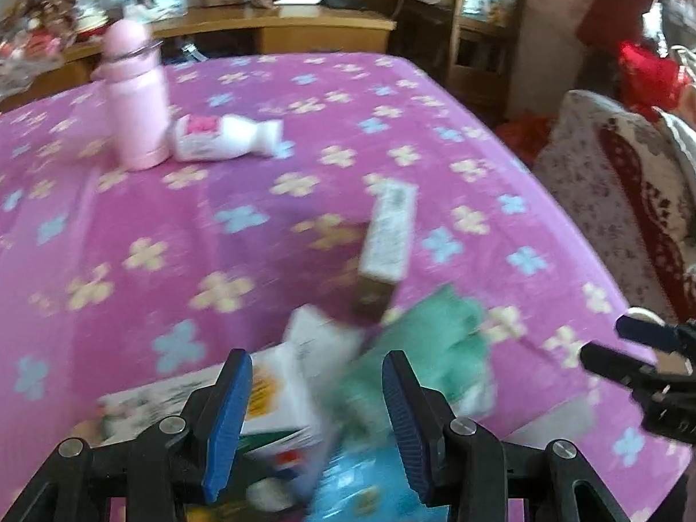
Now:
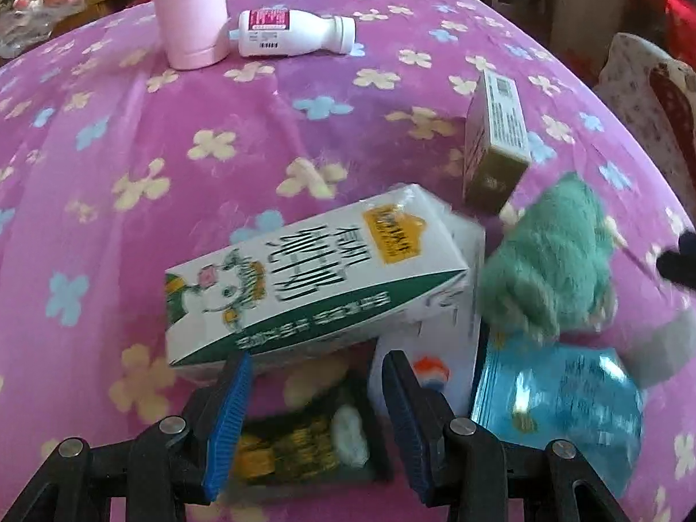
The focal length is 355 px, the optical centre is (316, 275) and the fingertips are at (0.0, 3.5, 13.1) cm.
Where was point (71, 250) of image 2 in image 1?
[34, 338]
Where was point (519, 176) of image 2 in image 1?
[396, 290]
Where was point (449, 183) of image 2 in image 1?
[340, 293]
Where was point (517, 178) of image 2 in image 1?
[390, 295]
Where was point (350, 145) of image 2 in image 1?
[257, 258]
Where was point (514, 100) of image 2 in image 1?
[407, 212]
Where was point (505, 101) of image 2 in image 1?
[395, 215]
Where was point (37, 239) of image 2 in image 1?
[7, 323]
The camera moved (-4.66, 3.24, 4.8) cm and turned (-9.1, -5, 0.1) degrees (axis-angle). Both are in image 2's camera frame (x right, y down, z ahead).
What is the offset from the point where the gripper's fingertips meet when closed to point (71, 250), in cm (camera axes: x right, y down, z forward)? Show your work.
Match in image 1: (34, 338)
Lens distortion: too large to triangulate
Depth by eye ≈ 19.2 cm
Right of the camera ≈ -16.1 cm
Down from the camera ≈ -1.7 cm
Offset = (right, down, depth) − fingertips = (-16.1, -1.7, 19.2) − (0.0, 3.5, 13.1) = (-16.1, -5.2, 6.1) cm
Between the fingers? no
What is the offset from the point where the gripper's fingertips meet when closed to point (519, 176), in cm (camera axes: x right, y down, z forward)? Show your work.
Match in image 1: (396, 290)
Lens distortion: too large to triangulate
Depth by eye ≈ 17.3 cm
Right of the camera ≈ 11.7 cm
Down from the camera ≈ -5.7 cm
Offset = (right, down, depth) − fingertips = (11.7, -5.7, 17.3) − (0.0, 3.5, 13.1) = (11.7, -9.2, 4.2) cm
Between the fingers? no
